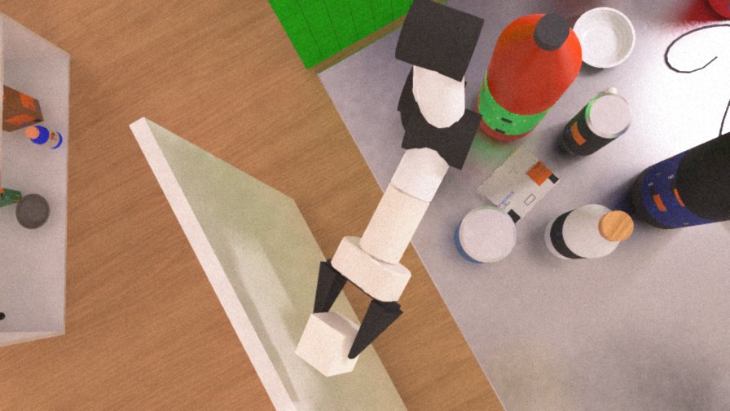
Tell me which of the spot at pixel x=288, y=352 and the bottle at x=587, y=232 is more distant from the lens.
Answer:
The farther one is the spot at pixel x=288, y=352.
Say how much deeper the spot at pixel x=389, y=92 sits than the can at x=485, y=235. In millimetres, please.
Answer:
by 148 mm
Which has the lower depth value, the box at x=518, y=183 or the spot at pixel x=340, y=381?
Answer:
Closer: the box at x=518, y=183
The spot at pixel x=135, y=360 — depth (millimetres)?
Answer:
Roughly 1792 mm from the viewpoint.
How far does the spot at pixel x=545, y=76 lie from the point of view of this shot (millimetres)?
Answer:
I'd estimate 669 mm.
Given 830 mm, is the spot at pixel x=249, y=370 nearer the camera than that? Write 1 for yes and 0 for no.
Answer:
0
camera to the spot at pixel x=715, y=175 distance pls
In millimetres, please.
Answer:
I'd say 665 mm.
